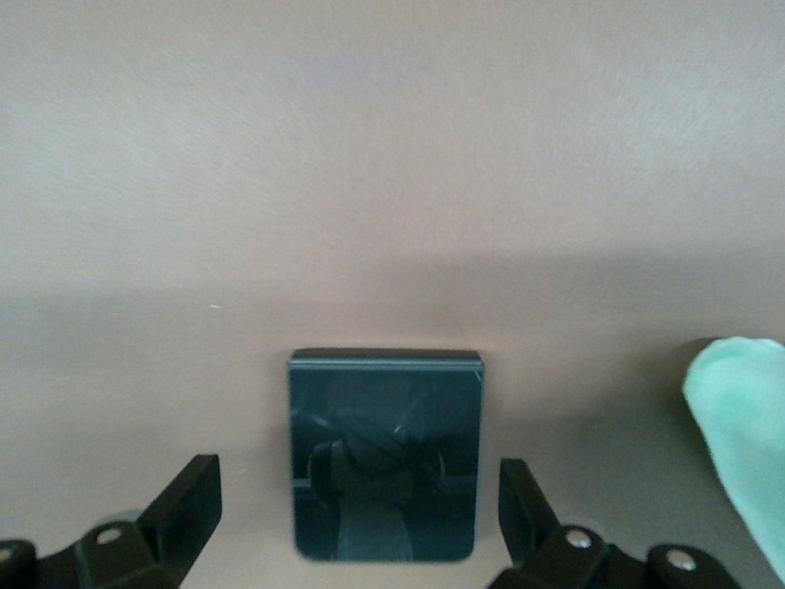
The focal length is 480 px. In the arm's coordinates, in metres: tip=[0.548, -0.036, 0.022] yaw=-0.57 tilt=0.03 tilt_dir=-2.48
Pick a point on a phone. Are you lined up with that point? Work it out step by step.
Phone: pixel (384, 454)
Where the gripper would land: (366, 448)
Offset right in the image ~ 0.007 m
Offset up in the image ~ -0.003 m
Image right, in the arm's axes = (cos(yaw), sin(yaw)) = (cos(-0.57), sin(-0.57)) = (0.842, -0.540)
Image up, in the arm's axes = (-sin(yaw), cos(yaw)) = (0.540, 0.842)
Move = offset right * image right + offset up * image up = 0.007 * (0.842, -0.540) + (-0.003) * (0.540, 0.842) = (0.004, -0.006) m
New position = tip + move = (0.548, -0.036) + (0.004, -0.006) = (0.552, -0.042) m
Distance to move = sqrt(0.004**2 + (-0.006)**2) = 0.007 m
Lined up (within 0.02 m)? 0.007 < 0.02, so yes
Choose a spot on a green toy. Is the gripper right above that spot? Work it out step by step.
Green toy: pixel (746, 428)
Where the gripper would land: (366, 448)
Offset right in the image ~ 0.126 m
Offset up in the image ~ 0.017 m
Image right, in the arm's axes = (cos(yaw), sin(yaw)) = (cos(-0.57), sin(-0.57)) = (0.842, -0.540)
Image up, in the arm's axes = (-sin(yaw), cos(yaw)) = (0.540, 0.842)
Move = offset right * image right + offset up * image up = 0.126 * (0.842, -0.540) + 0.017 * (0.540, 0.842) = (0.115, -0.054) m
New position = tip + move = (0.548, -0.036) + (0.115, -0.054) = (0.663, -0.090) m
Distance to move = sqrt(0.115**2 + (-0.054)**2) = 0.127 m
Lined up (within 0.02 m)? 0.127 >= 0.02, so no
